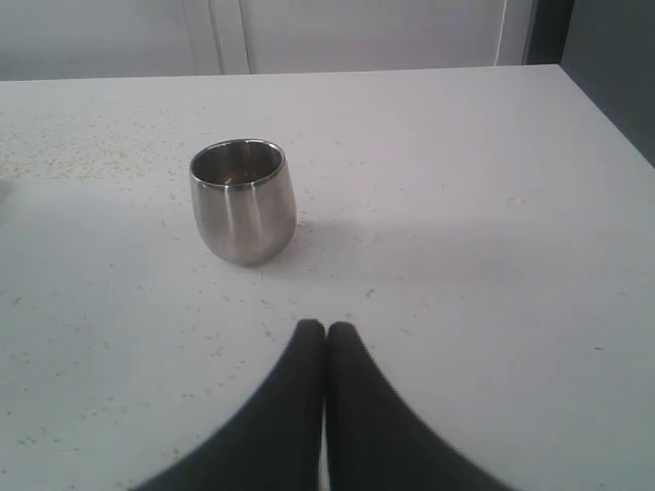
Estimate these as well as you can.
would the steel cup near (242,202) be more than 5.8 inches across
no
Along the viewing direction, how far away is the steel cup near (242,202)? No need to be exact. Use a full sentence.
The estimated depth of the steel cup near (242,202) from the camera is 35 centimetres.
